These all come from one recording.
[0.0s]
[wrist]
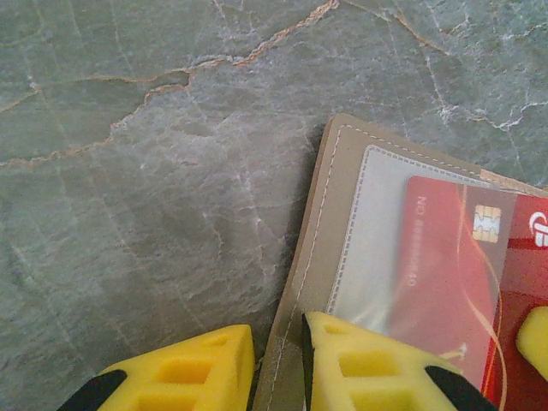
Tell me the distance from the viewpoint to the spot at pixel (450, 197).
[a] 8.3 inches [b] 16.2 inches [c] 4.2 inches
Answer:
c
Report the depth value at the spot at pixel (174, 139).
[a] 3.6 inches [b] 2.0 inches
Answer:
a
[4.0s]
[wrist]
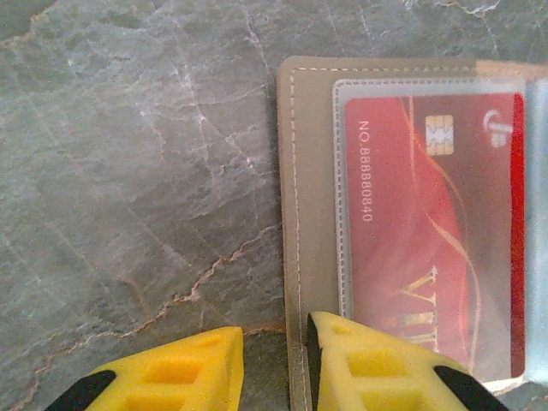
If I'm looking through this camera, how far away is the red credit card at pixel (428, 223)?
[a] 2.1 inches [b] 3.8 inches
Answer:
b
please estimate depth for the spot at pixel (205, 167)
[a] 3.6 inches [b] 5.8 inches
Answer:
a
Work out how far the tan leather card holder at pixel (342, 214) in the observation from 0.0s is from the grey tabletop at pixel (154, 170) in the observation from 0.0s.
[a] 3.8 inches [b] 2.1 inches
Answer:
b
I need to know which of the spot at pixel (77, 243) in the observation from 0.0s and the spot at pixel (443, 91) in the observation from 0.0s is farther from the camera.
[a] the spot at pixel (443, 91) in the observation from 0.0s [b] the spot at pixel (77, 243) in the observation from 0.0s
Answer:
a
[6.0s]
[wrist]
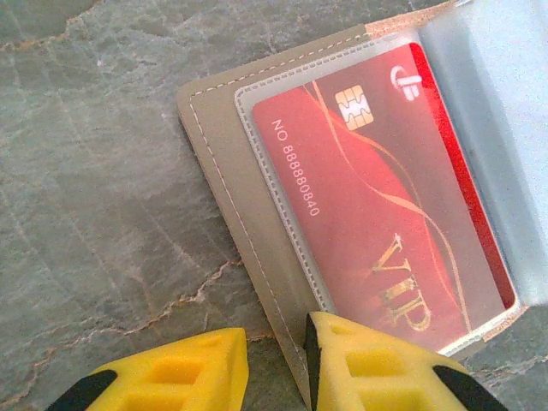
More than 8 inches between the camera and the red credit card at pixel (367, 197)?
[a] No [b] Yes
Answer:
a
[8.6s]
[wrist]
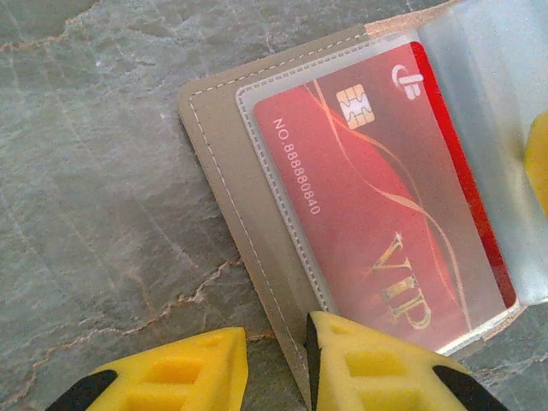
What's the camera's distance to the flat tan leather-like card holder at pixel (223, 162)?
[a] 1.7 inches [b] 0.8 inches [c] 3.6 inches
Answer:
c
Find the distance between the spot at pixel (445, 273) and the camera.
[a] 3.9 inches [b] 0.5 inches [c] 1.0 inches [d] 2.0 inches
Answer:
a
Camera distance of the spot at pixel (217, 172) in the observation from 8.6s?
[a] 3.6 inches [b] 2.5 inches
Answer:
a
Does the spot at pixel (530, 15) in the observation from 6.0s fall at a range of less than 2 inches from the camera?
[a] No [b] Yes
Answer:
a
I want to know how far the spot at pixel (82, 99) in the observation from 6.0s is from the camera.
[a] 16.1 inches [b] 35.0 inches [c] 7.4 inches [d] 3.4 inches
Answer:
d
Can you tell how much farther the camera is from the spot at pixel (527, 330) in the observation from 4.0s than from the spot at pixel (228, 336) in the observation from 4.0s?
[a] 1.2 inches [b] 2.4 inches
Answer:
a
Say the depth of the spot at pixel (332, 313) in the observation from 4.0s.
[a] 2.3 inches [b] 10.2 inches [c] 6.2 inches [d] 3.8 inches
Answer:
d
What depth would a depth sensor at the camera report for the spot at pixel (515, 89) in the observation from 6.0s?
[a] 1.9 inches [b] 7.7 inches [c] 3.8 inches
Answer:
c
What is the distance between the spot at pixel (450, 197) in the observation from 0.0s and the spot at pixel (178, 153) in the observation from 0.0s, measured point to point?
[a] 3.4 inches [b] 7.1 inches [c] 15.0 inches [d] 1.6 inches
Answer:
a
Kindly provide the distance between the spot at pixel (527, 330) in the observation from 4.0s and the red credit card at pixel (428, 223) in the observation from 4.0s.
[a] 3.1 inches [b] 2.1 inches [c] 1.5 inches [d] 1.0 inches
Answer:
b
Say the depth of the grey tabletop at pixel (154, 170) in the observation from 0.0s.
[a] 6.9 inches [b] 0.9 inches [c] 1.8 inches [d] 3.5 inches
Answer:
d
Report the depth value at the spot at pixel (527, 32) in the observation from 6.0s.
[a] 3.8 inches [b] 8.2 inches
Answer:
a
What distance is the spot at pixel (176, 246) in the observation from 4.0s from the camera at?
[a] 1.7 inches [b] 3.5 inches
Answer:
b
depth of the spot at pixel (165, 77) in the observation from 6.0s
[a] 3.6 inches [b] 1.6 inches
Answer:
a
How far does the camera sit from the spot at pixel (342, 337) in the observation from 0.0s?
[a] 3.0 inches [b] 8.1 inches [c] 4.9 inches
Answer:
a
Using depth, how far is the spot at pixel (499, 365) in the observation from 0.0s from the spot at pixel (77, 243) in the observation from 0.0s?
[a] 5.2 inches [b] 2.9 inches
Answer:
a
